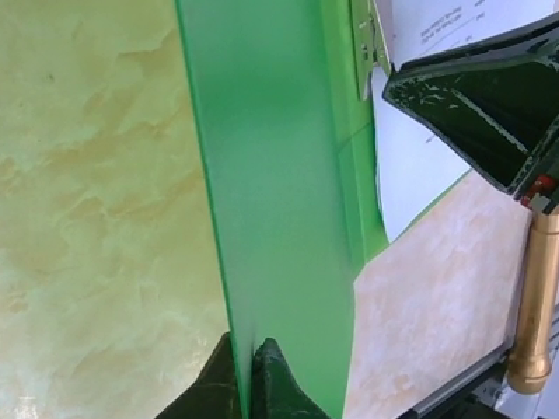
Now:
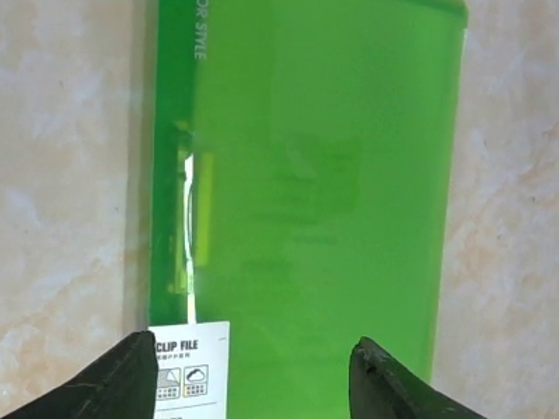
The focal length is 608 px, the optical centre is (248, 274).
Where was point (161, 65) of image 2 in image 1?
out of view
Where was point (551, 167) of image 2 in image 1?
hidden
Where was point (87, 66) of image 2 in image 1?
out of view
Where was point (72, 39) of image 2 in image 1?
out of view
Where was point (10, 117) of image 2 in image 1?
out of view
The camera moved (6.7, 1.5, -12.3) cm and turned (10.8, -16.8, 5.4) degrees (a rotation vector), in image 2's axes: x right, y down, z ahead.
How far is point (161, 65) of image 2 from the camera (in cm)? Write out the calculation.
In image 1: out of view, so can't triangulate
Depth: about 34.3 cm
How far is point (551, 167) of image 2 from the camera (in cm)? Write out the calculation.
In image 1: hidden, so can't triangulate
Depth: about 53.1 cm
